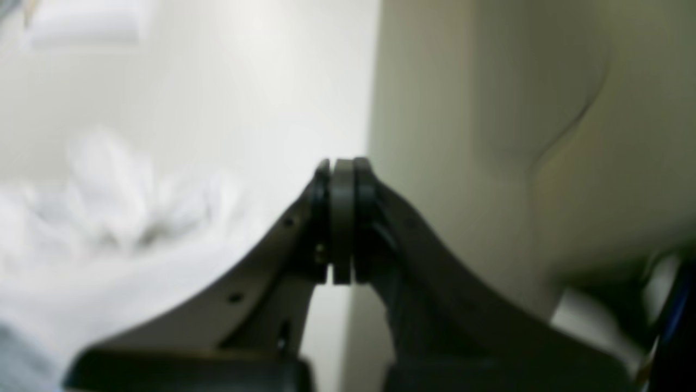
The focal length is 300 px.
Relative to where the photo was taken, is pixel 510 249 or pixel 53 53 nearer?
pixel 510 249

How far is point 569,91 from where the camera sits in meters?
0.351

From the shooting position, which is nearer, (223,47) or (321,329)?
(321,329)

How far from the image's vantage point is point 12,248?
326 mm

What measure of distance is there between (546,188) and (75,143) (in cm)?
55.1

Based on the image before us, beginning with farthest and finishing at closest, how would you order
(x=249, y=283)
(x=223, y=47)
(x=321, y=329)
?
(x=223, y=47)
(x=321, y=329)
(x=249, y=283)

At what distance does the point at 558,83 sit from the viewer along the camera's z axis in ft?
1.163

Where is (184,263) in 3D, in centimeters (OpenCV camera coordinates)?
(-17.2, 7.0, 31.2)

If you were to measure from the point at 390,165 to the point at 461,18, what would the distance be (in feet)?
0.737

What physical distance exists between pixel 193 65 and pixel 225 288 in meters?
0.419

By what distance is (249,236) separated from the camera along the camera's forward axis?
0.317 m

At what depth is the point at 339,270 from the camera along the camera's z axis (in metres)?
0.099

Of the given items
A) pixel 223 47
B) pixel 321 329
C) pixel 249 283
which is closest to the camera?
pixel 249 283

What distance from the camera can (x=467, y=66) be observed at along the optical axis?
36.2 cm

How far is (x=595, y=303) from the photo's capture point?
0.278 metres

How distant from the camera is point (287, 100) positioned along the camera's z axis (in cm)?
36.4

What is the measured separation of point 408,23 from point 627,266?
359mm

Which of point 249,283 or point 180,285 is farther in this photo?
point 180,285

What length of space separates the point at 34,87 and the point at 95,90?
9.4cm

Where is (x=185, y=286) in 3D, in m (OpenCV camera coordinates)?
(-0.168, 0.092, 0.304)

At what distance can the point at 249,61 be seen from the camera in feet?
1.264

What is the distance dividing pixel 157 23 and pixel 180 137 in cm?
19.3

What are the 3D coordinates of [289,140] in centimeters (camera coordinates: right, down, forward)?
(-7.0, -6.5, 34.8)
